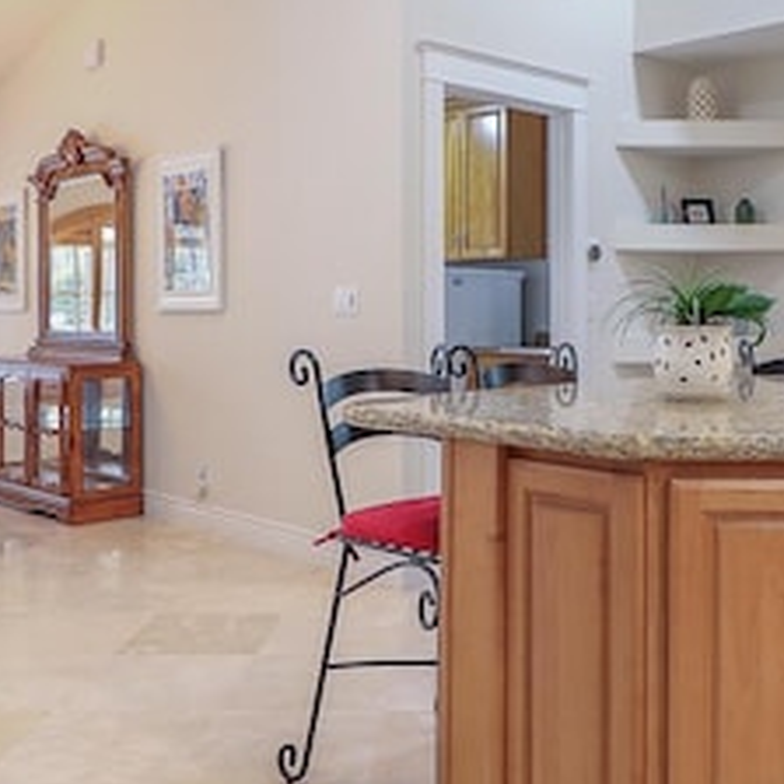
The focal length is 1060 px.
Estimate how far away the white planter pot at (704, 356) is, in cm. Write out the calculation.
Opposite edges: (653, 360), (744, 360)
Actual size ~ 16.9 cm
Size in the image = 744 - 653 = 91 px
Depth = focal length * actual size / size in the image = 1060 * 16.9 / 91 = 196.9 cm
